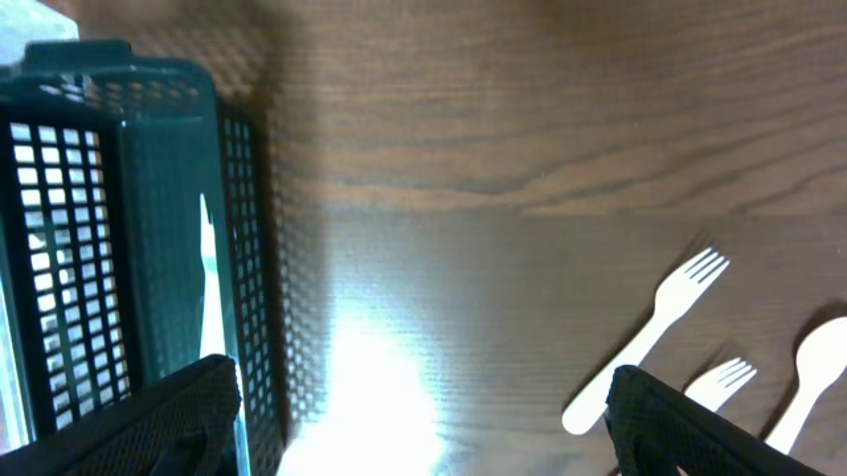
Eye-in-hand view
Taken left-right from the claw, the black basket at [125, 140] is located 21.0 cm to the left.
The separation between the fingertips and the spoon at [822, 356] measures 34.9 cm.
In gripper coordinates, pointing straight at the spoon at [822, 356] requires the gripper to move down.
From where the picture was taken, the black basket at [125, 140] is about 30.1 cm away.
